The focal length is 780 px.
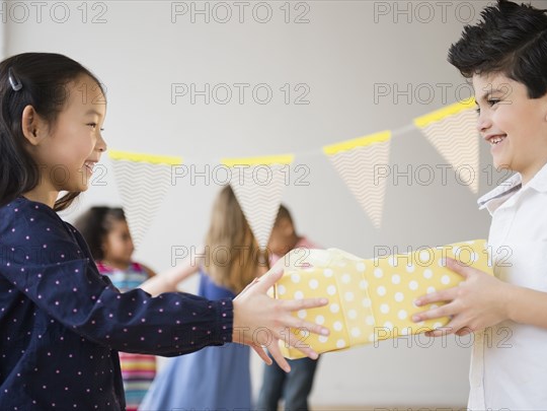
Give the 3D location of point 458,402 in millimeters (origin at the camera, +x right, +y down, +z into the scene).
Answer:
(1091, 1160, 4625)

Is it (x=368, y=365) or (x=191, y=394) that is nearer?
(x=191, y=394)

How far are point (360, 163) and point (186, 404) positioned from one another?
1018 mm

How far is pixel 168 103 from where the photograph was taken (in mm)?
4591

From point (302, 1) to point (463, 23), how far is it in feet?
3.19

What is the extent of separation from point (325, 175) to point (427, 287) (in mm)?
3465

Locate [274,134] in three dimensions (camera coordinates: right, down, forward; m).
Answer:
(0.00, -0.42, 4.61)

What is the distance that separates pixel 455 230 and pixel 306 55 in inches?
54.0

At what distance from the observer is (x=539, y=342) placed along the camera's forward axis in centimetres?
116

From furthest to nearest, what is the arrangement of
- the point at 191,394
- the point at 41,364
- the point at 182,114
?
1. the point at 182,114
2. the point at 191,394
3. the point at 41,364

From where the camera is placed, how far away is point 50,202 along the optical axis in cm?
124

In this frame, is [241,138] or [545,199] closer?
[545,199]

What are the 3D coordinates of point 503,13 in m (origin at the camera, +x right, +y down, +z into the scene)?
(0.38, -0.32, 1.29)

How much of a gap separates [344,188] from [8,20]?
214 centimetres

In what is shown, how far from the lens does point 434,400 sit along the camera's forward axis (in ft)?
15.2

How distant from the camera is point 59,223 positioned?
1.14 m

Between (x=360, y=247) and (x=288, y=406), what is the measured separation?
58.3 inches

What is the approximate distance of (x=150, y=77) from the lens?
457 cm

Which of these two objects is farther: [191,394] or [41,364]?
[191,394]

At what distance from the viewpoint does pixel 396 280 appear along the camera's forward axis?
1181mm

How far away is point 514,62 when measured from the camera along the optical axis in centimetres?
124

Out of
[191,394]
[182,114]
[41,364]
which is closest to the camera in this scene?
[41,364]

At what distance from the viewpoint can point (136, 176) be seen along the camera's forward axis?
7.89ft
